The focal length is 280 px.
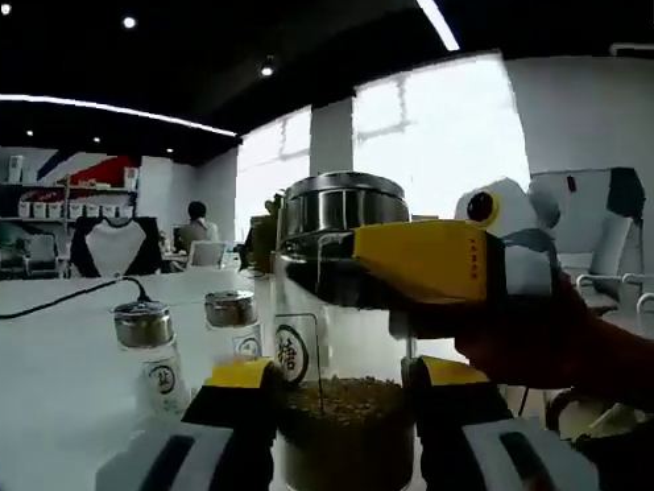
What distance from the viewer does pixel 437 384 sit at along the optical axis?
3.32 inches

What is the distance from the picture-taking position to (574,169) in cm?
141.9

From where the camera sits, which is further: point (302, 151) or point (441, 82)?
point (302, 151)

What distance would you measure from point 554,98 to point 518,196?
8.060ft

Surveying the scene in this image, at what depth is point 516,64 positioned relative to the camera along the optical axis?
64.34 inches

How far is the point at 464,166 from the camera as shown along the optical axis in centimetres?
210.8

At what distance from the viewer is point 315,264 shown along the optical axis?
0.291 feet

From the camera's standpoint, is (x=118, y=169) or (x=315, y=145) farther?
(x=118, y=169)

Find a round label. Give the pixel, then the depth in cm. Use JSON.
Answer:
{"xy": [293, 351], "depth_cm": 8.9}

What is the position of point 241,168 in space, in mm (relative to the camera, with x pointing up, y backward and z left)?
(1244, -4264, 1401)

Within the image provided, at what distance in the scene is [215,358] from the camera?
0.202m

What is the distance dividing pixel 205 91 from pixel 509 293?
13.157 feet

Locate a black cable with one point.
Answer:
[30, 310]

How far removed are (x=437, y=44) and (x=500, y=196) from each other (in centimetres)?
286.3

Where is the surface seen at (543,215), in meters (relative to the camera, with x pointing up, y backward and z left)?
(0.020, -0.148, -0.149)

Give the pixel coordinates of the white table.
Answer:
(50,425)

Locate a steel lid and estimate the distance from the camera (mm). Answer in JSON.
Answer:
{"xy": [342, 203], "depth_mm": 91}

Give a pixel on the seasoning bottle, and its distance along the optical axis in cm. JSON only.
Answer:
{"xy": [346, 432], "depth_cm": 7.9}

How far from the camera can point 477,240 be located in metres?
0.077

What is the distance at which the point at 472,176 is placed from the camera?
2065 mm

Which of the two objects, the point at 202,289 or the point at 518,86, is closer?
the point at 202,289

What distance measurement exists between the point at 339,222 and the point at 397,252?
0.084ft
